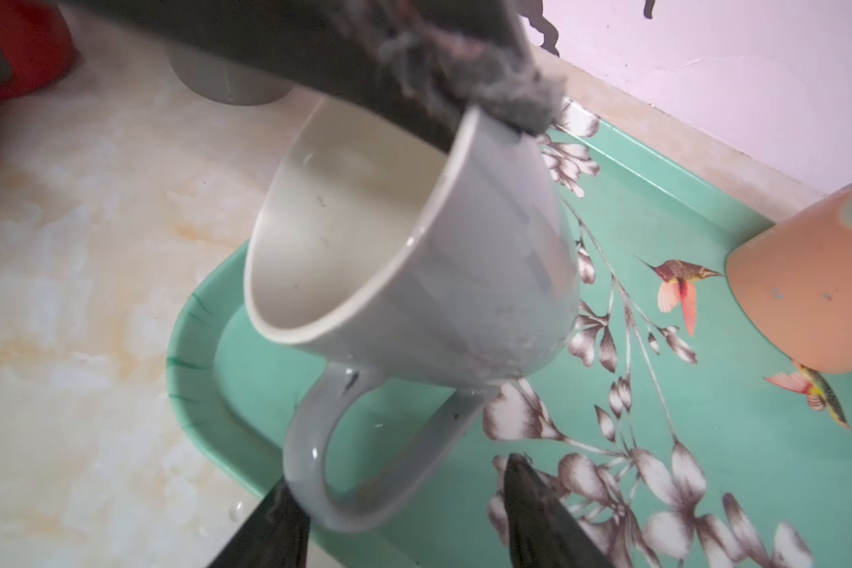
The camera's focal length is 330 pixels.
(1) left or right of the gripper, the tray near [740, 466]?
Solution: right
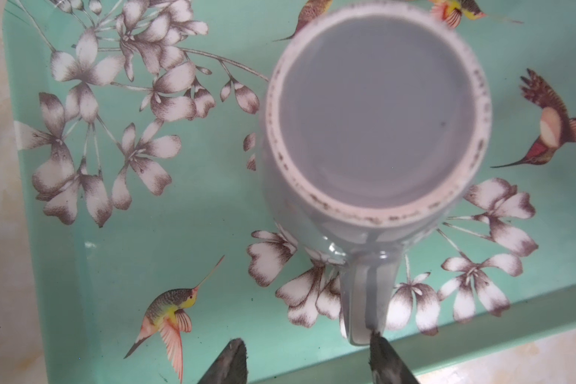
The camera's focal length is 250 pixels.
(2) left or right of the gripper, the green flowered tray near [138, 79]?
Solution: left
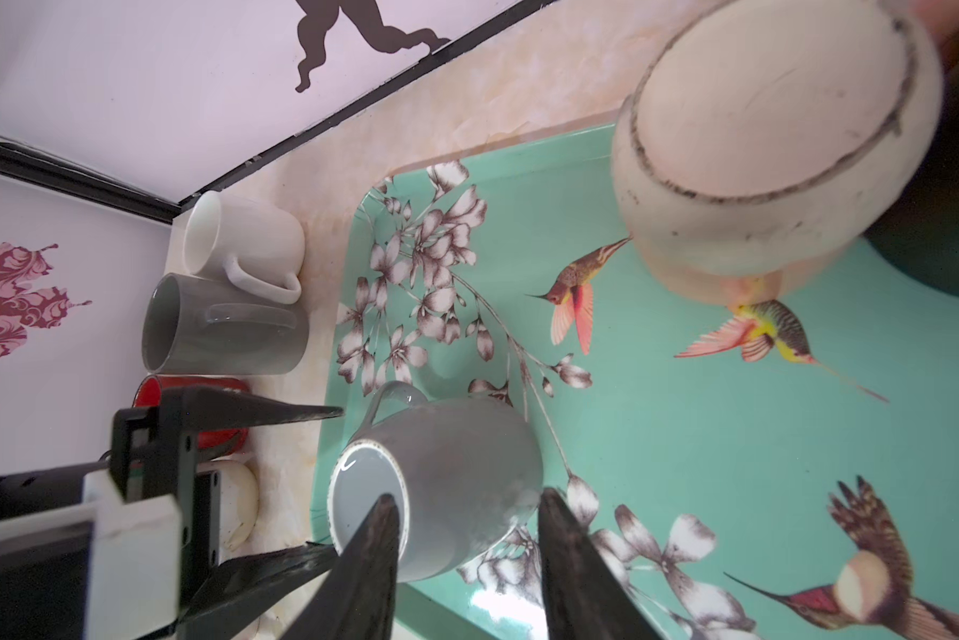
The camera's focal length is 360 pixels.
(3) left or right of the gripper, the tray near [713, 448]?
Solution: right
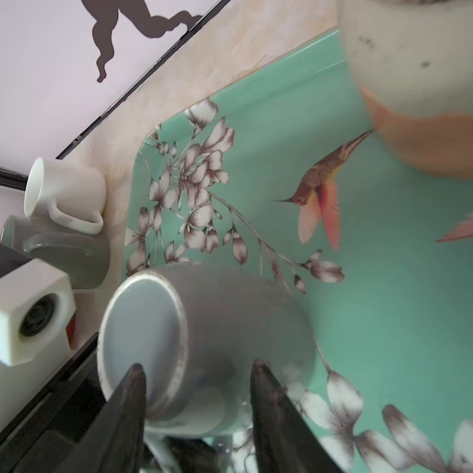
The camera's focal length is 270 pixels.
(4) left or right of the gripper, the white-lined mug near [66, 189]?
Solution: left
